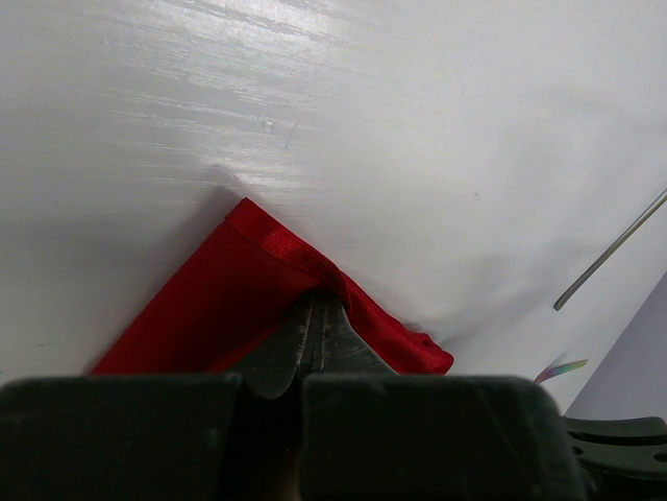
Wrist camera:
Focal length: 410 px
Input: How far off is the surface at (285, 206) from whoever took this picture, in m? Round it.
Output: 0.13
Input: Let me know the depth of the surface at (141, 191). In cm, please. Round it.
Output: 10
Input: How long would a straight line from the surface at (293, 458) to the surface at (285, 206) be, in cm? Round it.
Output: 8
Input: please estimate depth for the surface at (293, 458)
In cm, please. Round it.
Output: 6
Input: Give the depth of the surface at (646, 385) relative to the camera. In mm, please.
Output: 579
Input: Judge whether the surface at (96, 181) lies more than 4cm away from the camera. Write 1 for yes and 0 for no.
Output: 1
